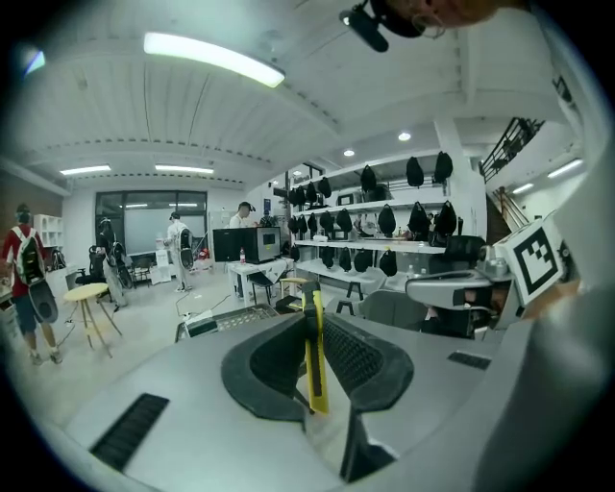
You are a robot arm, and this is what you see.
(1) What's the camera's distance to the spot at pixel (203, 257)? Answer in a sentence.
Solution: The distance from the camera to the spot at pixel (203, 257) is 3.82 m.
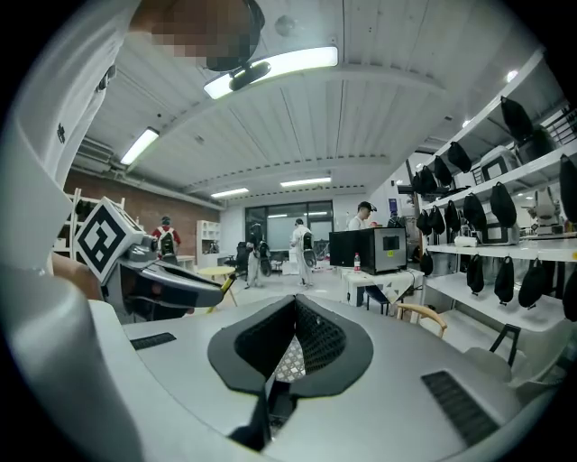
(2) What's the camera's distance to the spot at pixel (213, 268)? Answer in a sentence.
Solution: The distance from the camera to the spot at pixel (213, 268) is 2.08 m.
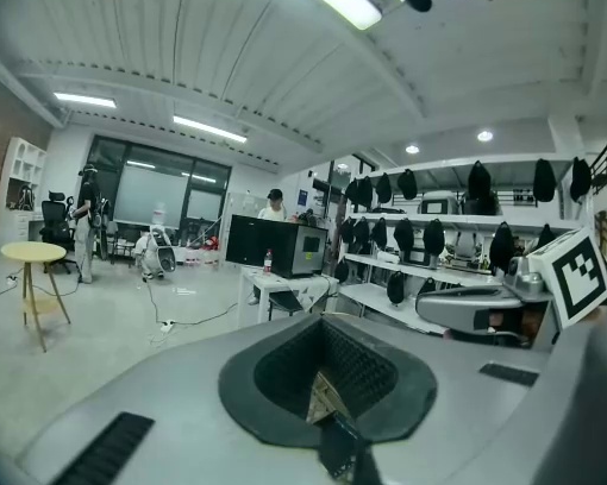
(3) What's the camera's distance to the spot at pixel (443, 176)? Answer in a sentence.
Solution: The distance from the camera to the spot at pixel (443, 176) is 1.24 m.
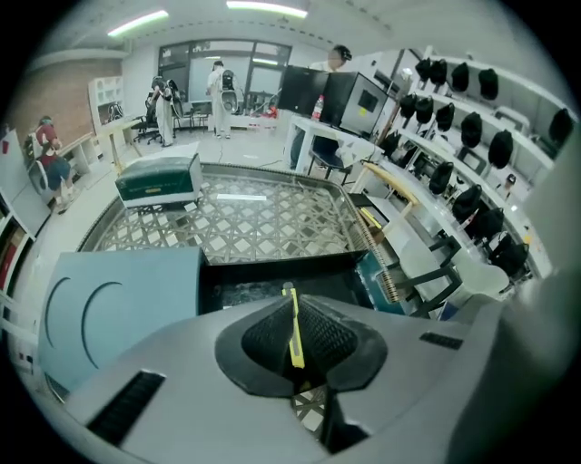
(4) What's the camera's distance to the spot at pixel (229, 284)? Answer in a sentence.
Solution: The distance from the camera to the spot at pixel (229, 284) is 0.16 m.
